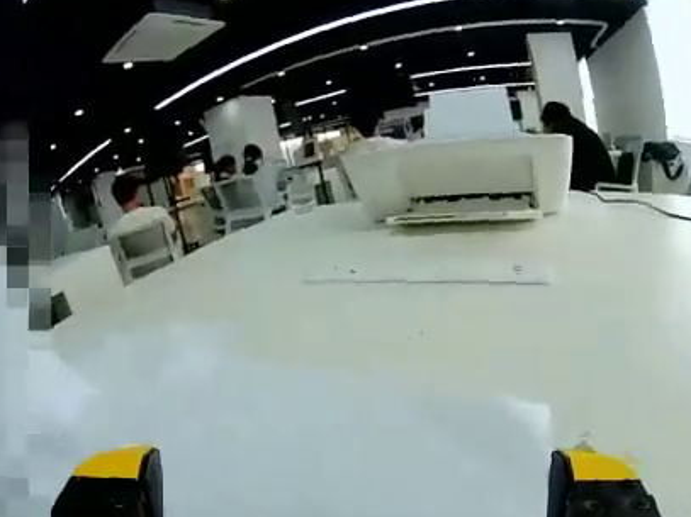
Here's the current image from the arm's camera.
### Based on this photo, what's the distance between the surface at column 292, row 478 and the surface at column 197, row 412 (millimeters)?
100 mm.

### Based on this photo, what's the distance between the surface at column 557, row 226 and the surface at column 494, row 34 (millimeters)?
5396 mm.

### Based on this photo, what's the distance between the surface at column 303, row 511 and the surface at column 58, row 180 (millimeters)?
6062 mm.

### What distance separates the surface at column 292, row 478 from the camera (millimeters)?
155 mm.

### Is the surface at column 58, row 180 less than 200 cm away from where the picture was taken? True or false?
False.

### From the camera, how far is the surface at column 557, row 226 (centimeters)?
49.6 cm.

